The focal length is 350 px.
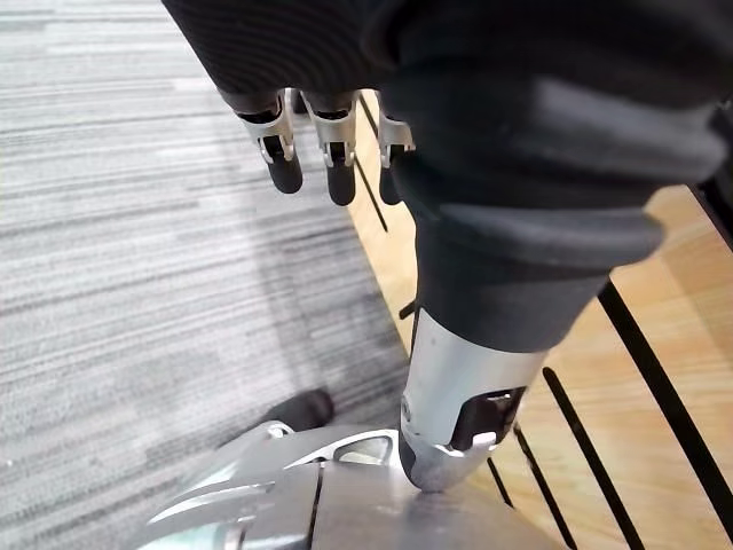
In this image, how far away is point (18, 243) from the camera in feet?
1.76

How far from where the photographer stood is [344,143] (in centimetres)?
15.8

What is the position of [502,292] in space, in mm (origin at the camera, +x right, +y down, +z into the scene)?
(23, 1, 64)

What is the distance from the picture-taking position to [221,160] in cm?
67.4

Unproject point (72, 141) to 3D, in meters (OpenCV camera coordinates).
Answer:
(-0.541, -0.256, 0.615)

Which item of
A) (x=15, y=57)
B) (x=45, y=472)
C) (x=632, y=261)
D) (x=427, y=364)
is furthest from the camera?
(x=15, y=57)

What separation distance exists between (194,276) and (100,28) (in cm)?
60.7

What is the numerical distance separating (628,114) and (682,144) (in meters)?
0.01

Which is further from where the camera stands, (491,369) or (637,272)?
(637,272)

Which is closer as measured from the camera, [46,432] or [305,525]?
[305,525]

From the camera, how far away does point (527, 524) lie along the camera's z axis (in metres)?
0.11

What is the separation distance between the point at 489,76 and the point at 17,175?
2.701 ft

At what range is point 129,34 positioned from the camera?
73.1 cm

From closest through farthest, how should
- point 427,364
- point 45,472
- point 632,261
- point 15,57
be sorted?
point 632,261 → point 427,364 → point 45,472 → point 15,57

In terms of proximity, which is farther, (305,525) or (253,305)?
(253,305)

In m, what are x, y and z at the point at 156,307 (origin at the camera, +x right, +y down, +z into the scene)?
(-0.347, 0.035, 0.547)

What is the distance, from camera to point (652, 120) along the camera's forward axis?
0.05m

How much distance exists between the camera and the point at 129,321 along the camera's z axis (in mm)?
532

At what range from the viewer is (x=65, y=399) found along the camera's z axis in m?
0.48

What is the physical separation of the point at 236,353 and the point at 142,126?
0.48 metres

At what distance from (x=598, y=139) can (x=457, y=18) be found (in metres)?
0.02

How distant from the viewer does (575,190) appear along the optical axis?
0.170 ft

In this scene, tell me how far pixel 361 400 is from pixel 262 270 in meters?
0.28
